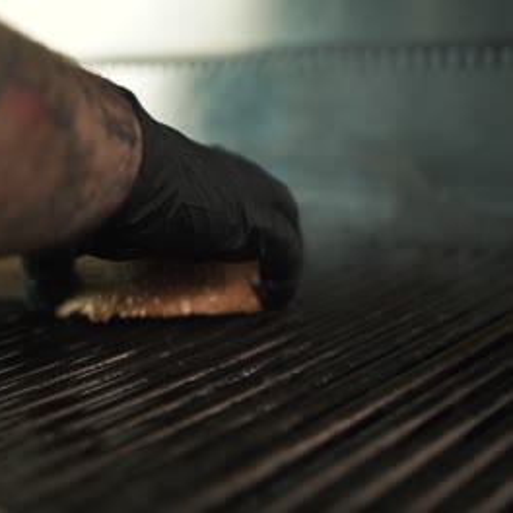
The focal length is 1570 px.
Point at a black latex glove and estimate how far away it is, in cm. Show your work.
Location: (187, 218)
Edges: (26, 255), (296, 206)
Apparent size = sqrt((296 - 26)^2 + (255 - 206)^2) = 274 px
True size: about 13.0 cm
Depth = focal length * true size / apparent size = 1570 * 13.0 / 274 = 74.5 cm
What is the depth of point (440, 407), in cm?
64.5
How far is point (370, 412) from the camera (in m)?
0.641
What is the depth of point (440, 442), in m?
0.610
